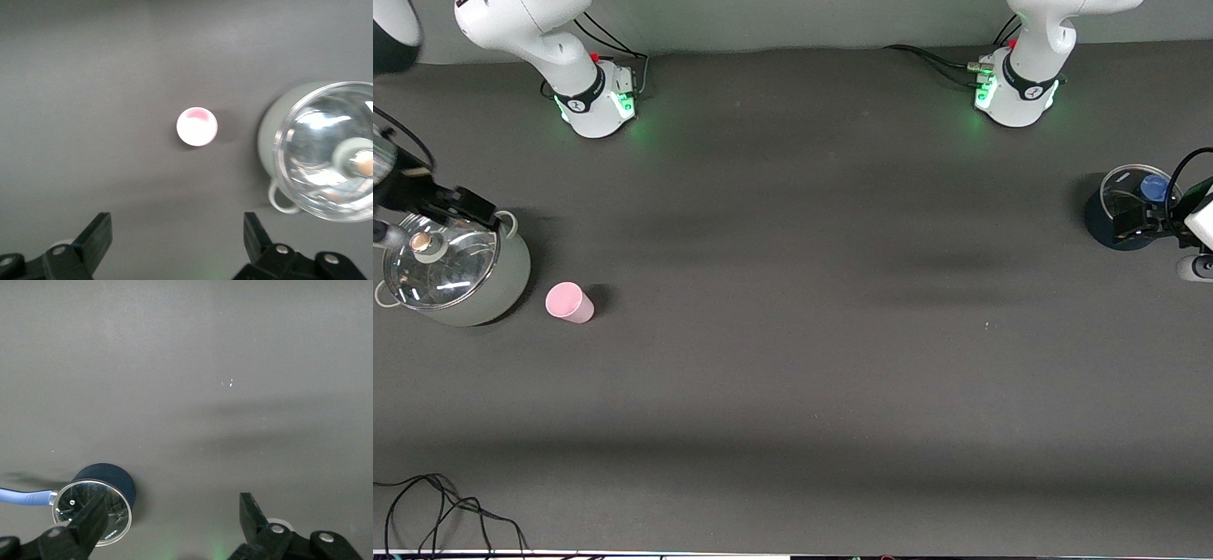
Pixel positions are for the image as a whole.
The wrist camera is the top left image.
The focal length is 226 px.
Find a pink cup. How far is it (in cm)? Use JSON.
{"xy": [197, 127], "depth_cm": 51.3}
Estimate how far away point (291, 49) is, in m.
0.48
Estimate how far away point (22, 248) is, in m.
0.62
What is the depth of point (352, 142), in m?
0.35
